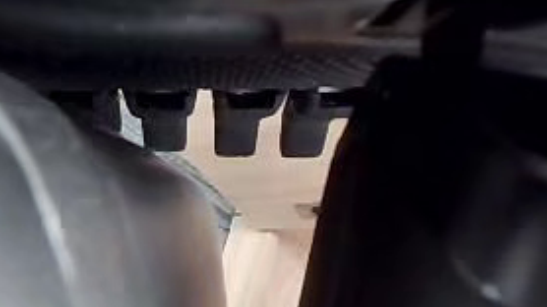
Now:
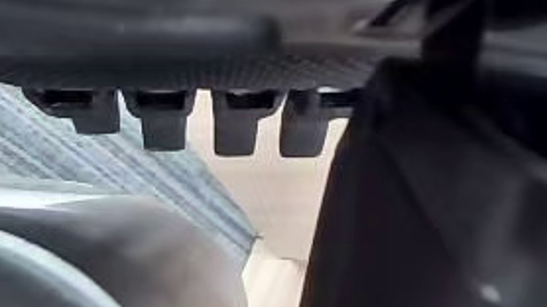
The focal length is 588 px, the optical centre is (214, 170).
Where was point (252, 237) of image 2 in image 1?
[230, 214]
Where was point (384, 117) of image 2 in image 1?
on the gripper
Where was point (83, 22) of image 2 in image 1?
on the gripper
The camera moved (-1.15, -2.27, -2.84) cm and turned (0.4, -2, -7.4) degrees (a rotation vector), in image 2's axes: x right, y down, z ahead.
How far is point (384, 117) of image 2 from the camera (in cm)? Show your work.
Match in image 1: it moves with the camera, so can't triangulate
Depth by eye ≈ 5.5 cm
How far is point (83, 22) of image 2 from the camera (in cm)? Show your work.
Match in image 1: it moves with the camera, so can't triangulate
Depth by eye ≈ 6.1 cm
